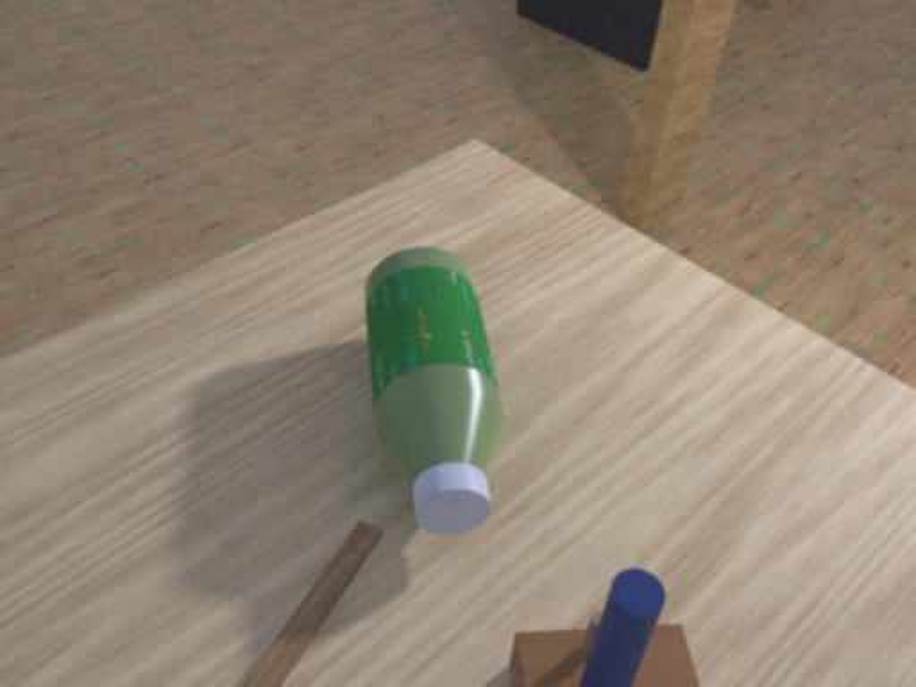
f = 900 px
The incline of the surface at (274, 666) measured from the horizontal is 1 degree.
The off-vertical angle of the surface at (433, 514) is 0 degrees.
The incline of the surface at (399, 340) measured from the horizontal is 34 degrees.
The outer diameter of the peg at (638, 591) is 1.6 cm.
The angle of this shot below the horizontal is 43 degrees.
